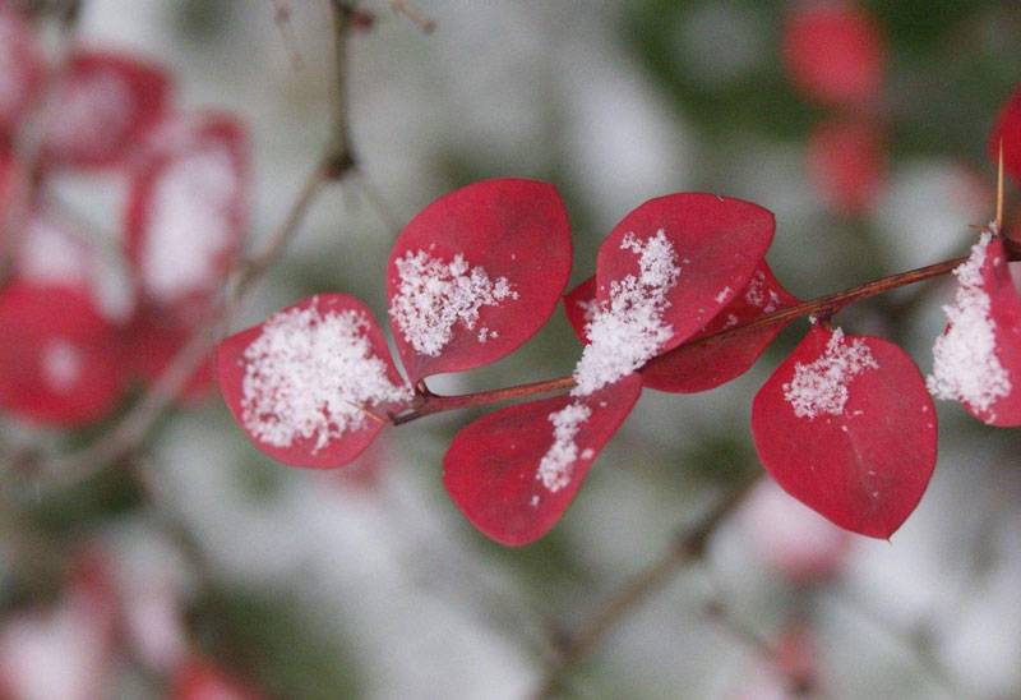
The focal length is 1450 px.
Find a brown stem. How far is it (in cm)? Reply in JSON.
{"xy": [719, 336], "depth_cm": 14.1}
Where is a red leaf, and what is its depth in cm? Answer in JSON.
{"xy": [849, 431], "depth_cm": 13.8}
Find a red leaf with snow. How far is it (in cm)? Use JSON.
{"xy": [710, 355], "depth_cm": 14.1}
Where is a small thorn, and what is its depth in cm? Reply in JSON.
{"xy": [999, 189], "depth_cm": 13.3}
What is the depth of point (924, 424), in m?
0.137
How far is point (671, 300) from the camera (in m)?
0.137
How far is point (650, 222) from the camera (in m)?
0.139
